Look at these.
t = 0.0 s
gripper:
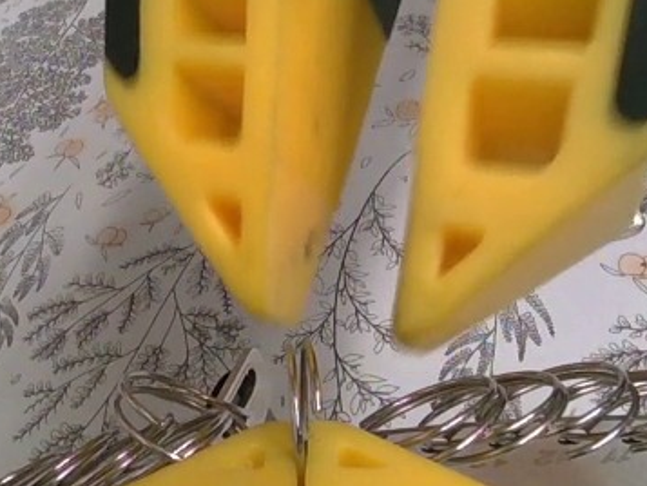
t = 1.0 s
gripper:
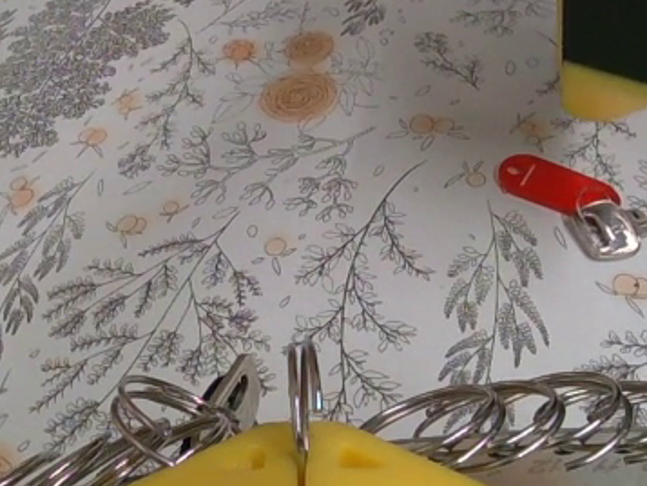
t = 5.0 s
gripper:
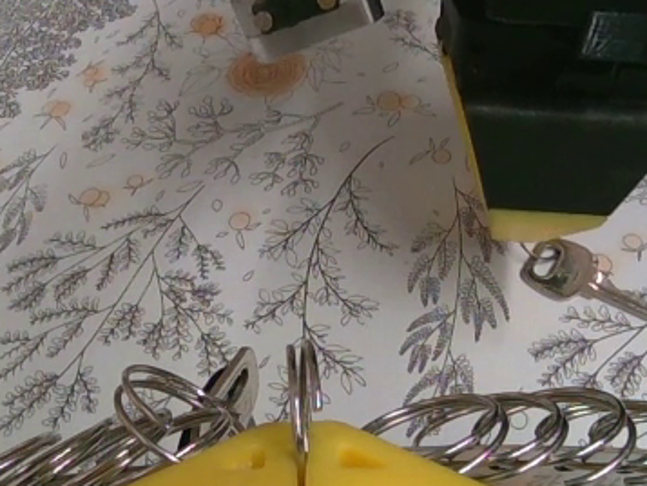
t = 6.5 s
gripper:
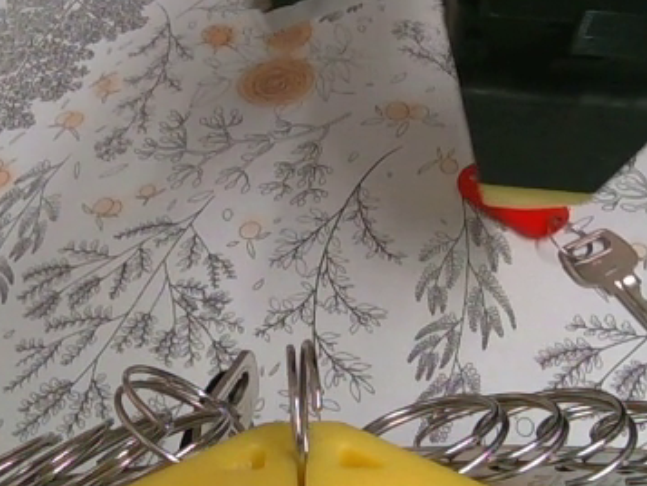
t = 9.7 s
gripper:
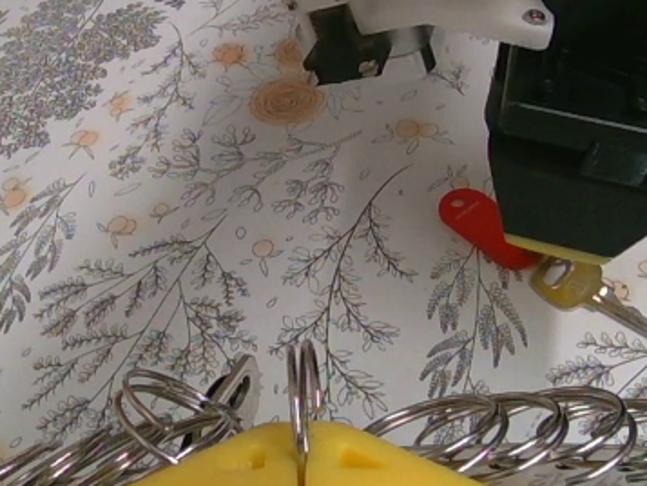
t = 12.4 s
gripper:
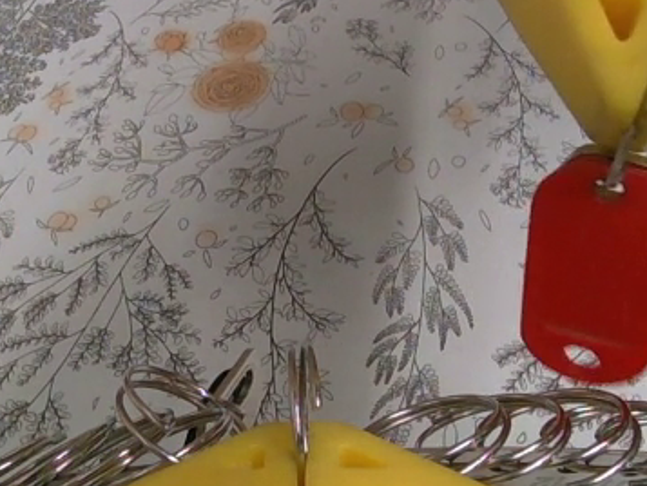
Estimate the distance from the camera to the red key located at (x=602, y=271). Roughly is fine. 103 millimeters
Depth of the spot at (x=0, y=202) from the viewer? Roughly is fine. 313 millimeters
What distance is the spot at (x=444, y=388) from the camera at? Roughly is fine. 240 millimeters
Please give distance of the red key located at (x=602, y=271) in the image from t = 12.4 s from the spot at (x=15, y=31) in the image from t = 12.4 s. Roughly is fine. 392 millimeters
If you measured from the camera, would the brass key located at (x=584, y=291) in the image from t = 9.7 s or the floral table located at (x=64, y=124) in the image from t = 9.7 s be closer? The brass key
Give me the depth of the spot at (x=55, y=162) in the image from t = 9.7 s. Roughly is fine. 346 millimeters
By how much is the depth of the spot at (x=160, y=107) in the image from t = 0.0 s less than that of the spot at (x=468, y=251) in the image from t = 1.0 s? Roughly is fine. 190 millimeters
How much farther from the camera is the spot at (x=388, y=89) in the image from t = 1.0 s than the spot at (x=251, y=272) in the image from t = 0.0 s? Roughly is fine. 259 millimeters
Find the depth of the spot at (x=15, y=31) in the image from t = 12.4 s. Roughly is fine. 400 millimeters
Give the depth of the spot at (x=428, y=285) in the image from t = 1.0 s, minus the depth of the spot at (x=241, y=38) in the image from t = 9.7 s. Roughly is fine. -126 millimeters
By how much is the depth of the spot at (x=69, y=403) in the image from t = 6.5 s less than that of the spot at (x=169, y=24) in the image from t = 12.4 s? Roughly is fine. 138 millimeters
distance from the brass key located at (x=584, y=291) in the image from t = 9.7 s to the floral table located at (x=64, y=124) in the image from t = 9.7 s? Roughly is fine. 266 millimeters
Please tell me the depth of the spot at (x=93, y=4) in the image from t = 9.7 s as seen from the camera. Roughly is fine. 440 millimeters
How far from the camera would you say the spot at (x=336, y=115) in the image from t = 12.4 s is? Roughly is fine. 328 millimeters
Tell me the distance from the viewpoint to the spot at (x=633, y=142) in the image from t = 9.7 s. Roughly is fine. 172 millimeters
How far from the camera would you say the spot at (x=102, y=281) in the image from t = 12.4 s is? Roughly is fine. 280 millimeters
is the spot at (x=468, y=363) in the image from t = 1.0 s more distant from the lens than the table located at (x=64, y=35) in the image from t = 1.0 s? No
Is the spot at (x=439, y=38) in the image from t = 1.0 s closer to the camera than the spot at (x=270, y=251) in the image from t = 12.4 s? No
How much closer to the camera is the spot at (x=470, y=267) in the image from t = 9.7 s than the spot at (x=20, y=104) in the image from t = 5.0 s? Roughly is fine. 65 millimeters
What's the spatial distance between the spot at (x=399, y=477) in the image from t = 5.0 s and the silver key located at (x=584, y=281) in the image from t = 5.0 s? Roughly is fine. 194 millimeters
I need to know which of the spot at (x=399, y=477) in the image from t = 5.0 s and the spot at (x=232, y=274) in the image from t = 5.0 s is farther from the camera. The spot at (x=232, y=274) in the image from t = 5.0 s
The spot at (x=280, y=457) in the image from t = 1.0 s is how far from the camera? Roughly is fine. 81 millimeters
